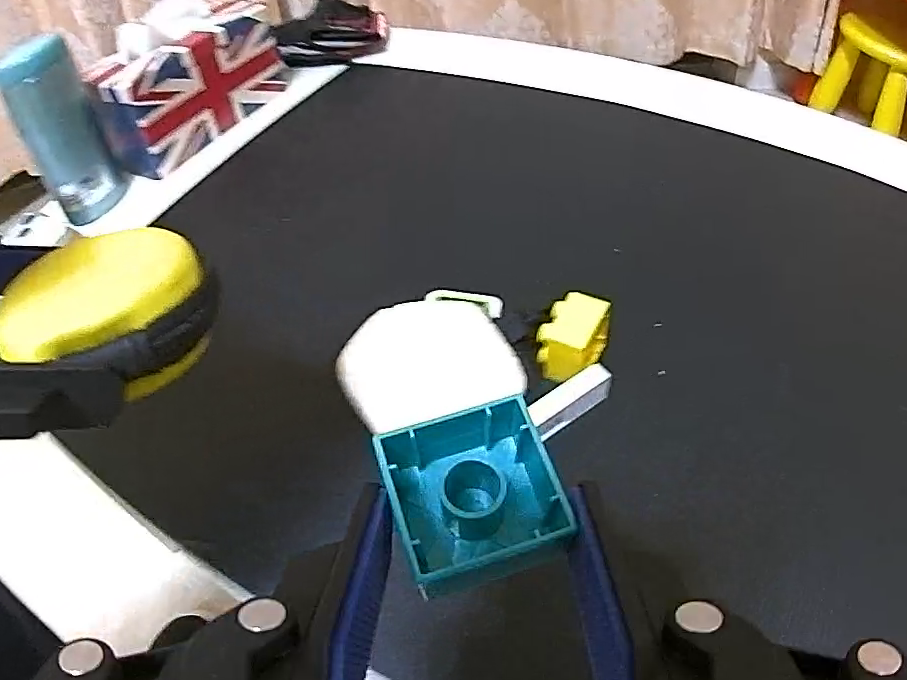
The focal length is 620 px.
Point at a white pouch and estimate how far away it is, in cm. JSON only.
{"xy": [428, 367], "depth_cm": 28.6}
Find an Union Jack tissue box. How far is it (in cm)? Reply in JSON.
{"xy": [193, 92], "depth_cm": 45.0}
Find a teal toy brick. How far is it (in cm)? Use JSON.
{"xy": [474, 493], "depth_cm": 12.0}
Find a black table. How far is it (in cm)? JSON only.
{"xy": [774, 301], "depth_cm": 32.5}
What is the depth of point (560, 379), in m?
0.296
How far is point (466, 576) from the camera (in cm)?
10.6
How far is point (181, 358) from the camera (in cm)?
15.3
